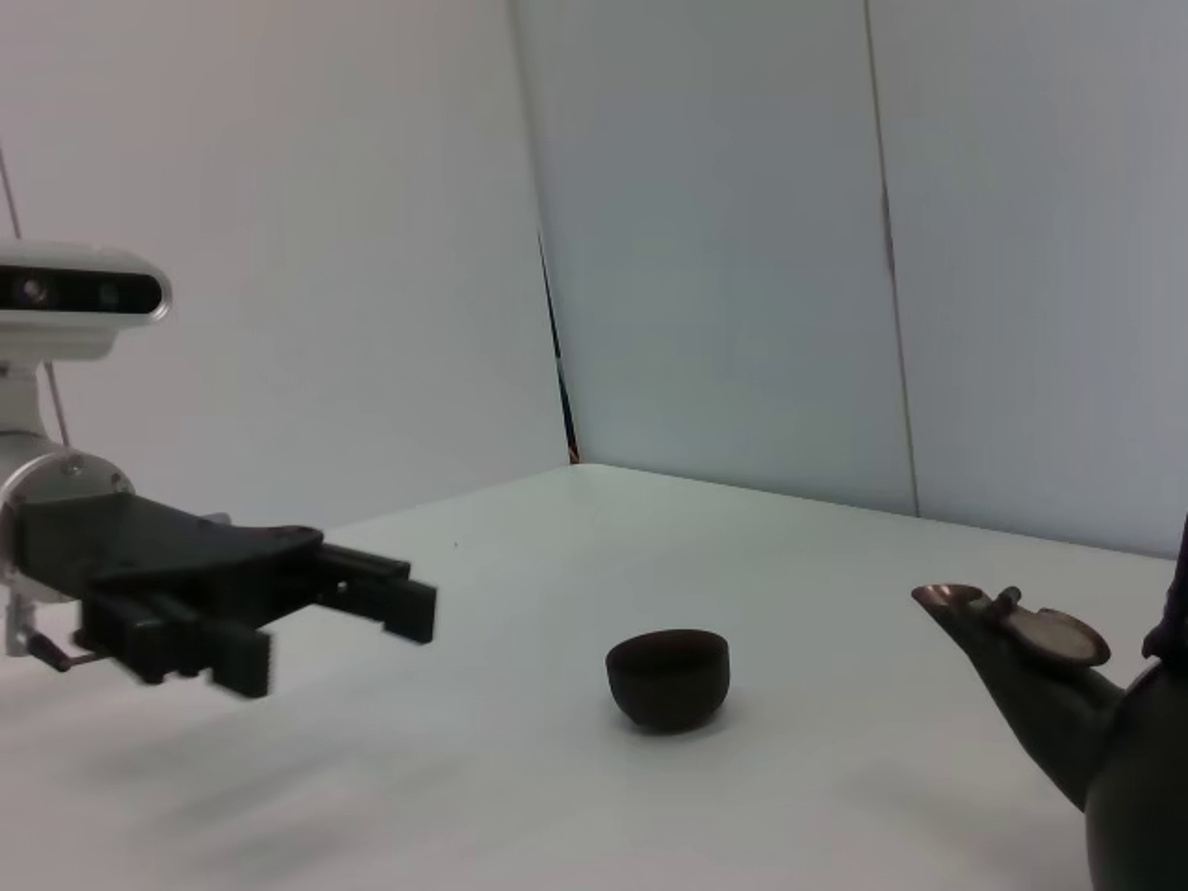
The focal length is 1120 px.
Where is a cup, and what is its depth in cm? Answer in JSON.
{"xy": [669, 678], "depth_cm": 44.4}
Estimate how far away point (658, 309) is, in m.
0.872
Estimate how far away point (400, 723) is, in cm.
50.6
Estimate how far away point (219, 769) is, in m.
0.482
